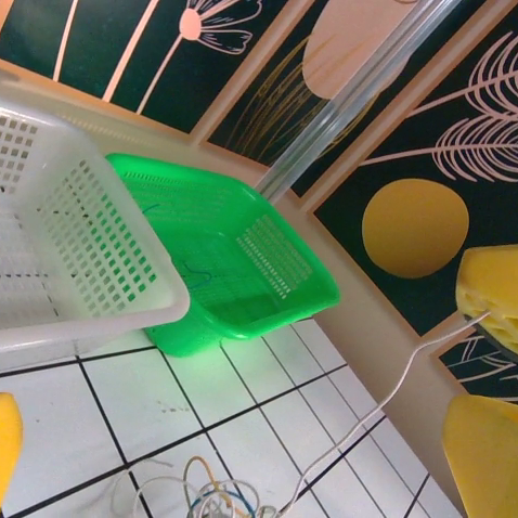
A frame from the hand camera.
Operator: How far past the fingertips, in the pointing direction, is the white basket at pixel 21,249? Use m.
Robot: Around 0.315 metres forward.
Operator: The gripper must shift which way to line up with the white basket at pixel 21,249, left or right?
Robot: Left, judging by the image.
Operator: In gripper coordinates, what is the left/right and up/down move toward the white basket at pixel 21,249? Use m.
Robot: It's 0.206 metres left and 0.107 metres down.
